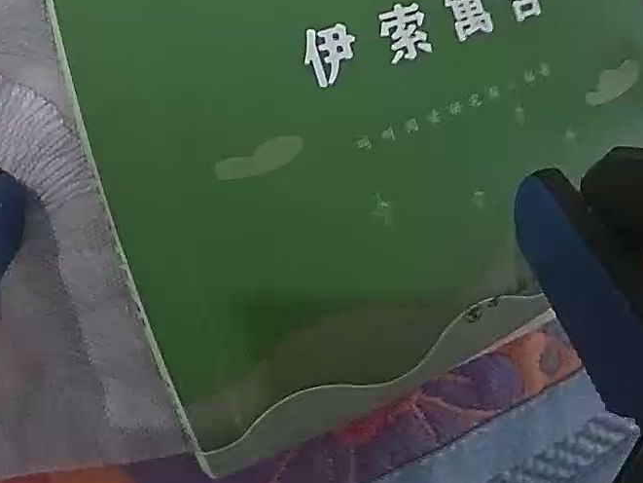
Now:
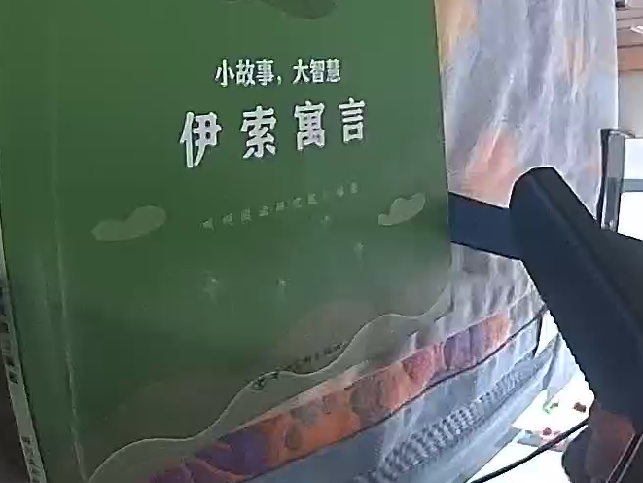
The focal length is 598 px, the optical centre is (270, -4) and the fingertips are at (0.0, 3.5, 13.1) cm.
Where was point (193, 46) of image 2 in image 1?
out of view
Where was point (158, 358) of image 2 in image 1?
[323, 296]
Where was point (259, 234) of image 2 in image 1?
[433, 142]
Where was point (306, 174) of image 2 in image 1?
[479, 66]
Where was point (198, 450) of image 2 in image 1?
[422, 388]
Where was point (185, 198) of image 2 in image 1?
[325, 120]
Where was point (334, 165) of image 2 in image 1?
[512, 48]
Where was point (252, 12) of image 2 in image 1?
out of view
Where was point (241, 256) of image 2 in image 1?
[416, 170]
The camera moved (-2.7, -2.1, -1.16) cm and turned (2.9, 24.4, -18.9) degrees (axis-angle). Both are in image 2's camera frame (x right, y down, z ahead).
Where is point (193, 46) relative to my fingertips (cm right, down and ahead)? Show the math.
Match in image 1: out of view, so can't triangulate
Depth ~ 13.7 cm
Right of the camera = (x - centre x) * depth / focal length = (193 - 270) * 13.7 / 598 = -1.8 cm
Down from the camera = (y - centre y) * depth / focal length = (46 - (-4)) * 13.7 / 598 = 1.1 cm
From the fingertips = (right, down, depth) - fingertips = (-1.8, 1.1, 13.7) - (0.0, 3.5, 13.1) = (-1.8, -2.4, 0.6) cm
Between the fingers? no
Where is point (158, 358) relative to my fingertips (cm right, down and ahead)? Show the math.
Match in image 1: (323, 296)
Lens distortion: too large to triangulate
Depth ~ 11.7 cm
Right of the camera ~ -2.6 cm
Down from the camera ~ 8.3 cm
From the fingertips = (right, down, depth) - fingertips = (-2.6, 8.3, 11.7) - (0.0, 3.5, 13.1) = (-2.6, 4.8, -1.4) cm
Between the fingers? no
